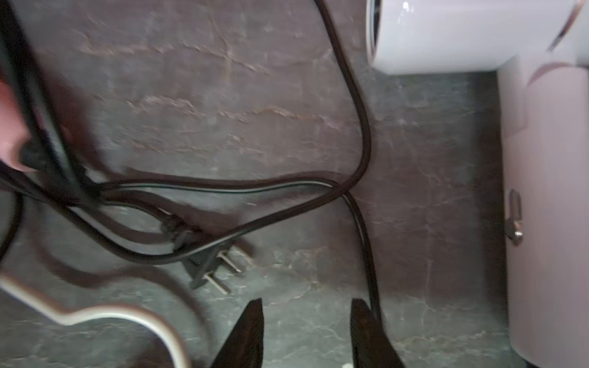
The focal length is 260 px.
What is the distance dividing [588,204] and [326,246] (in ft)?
0.39

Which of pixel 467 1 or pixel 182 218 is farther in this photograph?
pixel 182 218

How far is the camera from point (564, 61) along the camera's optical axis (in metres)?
0.11

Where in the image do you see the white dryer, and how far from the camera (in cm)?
(538, 105), 10.8 cm

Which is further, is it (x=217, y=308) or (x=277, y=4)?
(x=277, y=4)

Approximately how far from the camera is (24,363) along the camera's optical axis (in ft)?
0.52

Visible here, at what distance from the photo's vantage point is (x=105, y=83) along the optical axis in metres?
0.18

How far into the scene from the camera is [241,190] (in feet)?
0.52

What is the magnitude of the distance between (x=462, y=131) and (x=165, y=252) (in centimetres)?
19.1

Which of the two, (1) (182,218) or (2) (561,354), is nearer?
(2) (561,354)

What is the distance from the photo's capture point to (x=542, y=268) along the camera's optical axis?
0.348 feet

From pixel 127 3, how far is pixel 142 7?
0.01 meters

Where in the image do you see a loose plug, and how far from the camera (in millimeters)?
(209, 267), 148 millimeters

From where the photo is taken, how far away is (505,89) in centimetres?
12.0

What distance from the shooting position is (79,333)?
158 mm

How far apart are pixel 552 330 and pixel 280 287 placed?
124mm

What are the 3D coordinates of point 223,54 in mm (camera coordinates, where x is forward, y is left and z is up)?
(176, 49, 84)

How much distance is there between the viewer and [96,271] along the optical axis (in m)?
0.16

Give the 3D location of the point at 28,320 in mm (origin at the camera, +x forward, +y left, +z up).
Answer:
(163, 156, -75)
